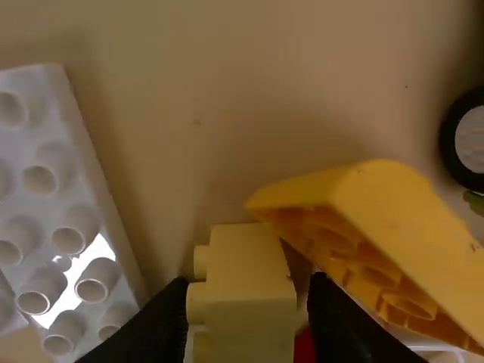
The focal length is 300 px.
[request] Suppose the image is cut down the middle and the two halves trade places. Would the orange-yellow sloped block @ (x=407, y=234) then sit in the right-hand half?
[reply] no
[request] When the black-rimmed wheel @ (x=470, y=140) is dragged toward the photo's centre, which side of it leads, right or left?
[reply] left
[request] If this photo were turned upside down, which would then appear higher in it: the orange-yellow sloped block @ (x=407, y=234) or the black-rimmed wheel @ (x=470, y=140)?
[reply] the orange-yellow sloped block
